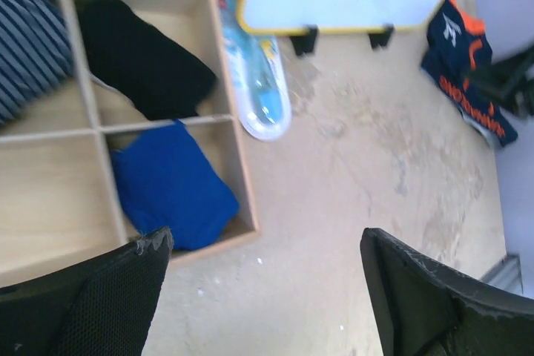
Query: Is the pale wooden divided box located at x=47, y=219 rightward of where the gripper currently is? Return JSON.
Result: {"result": false}
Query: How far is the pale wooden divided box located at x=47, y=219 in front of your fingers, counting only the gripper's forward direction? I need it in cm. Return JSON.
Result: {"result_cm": 5.8}
